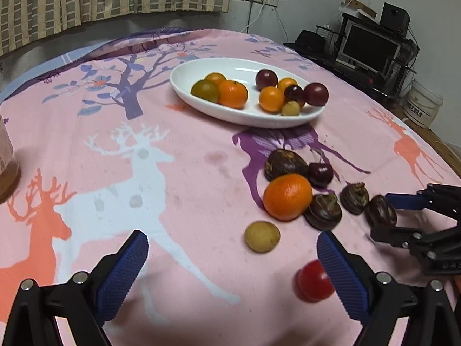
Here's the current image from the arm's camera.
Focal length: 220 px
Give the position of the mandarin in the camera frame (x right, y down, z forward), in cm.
(4.4, 1.8, 16.7)
